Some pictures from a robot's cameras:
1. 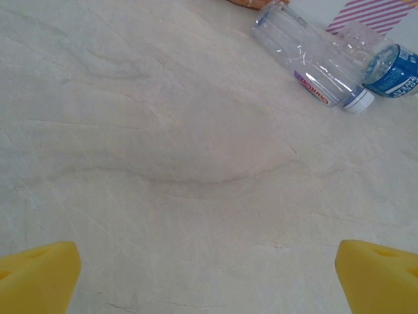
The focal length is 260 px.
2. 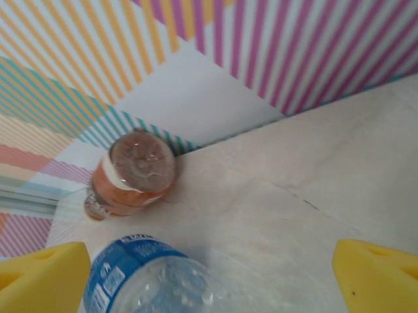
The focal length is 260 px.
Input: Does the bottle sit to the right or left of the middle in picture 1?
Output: right
